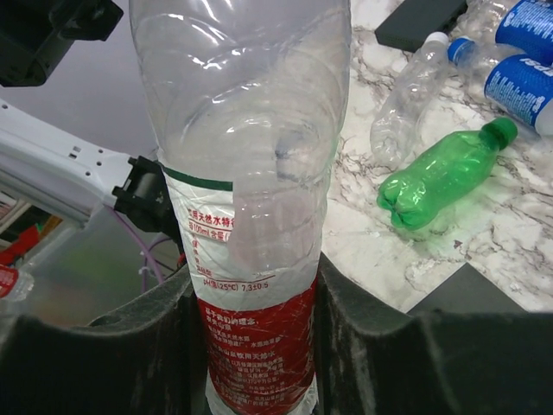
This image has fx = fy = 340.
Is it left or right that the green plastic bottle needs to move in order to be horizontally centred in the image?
left
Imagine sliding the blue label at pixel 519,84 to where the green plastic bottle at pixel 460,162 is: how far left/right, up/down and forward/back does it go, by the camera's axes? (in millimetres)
65 mm to the left, 79 mm down, 9 mm back
